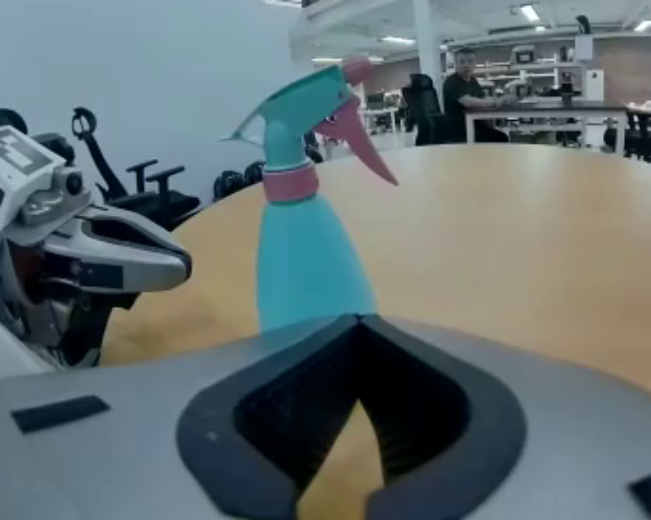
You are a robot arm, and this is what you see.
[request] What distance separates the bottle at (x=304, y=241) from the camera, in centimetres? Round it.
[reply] 16 centimetres
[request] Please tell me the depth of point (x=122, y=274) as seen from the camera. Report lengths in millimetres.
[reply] 179 millimetres
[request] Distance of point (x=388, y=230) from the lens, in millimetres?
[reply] 408 millimetres
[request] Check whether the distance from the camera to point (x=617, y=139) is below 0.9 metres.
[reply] No
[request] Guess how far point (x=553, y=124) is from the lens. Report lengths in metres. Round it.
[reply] 2.67 metres
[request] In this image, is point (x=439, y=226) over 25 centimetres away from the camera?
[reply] Yes
